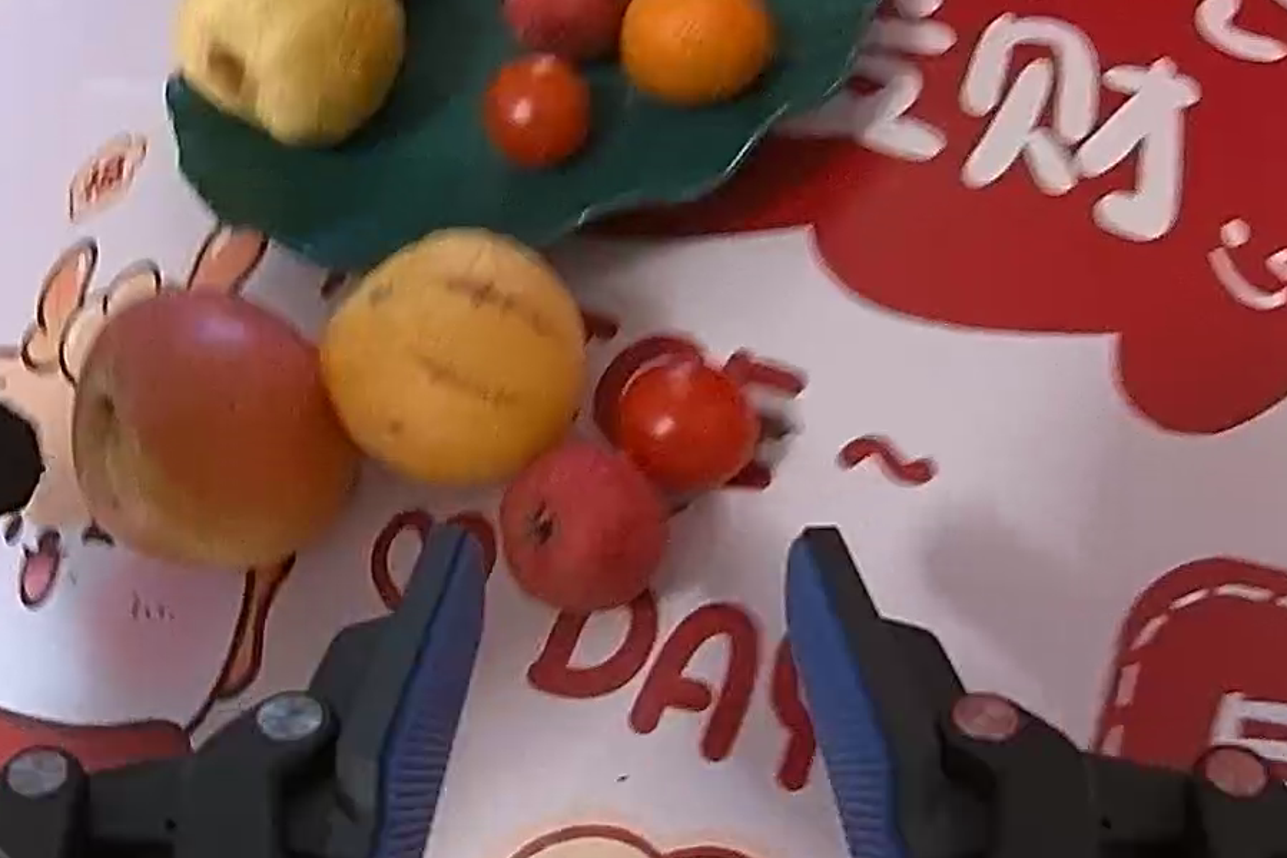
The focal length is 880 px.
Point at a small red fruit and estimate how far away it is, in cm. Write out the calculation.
Position in the image: (586, 527)
Opposite edges: (533, 464), (633, 598)
Size in the image = √((633 − 533)² + (598 − 464)²) = 167 px
Real size ≈ 3.2 cm
Distance from the camera = focal length × real size / size in the image = 880 × 3.2 / 167 = 16.9 cm
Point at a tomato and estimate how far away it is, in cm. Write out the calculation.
Position in the image: (538, 100)
Opposite edges: (483, 111), (590, 111)
Size in the image = 590 − 483 = 107 px
Real size ≈ 2.9 cm
Distance from the camera = focal length × real size / size in the image = 880 × 2.9 / 107 = 23.9 cm
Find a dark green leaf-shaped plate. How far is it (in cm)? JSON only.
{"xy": [418, 172], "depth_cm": 24.4}
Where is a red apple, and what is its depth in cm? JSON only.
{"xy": [212, 450], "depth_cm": 15.7}
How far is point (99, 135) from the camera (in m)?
0.304
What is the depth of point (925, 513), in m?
0.176
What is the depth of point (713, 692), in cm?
16.5
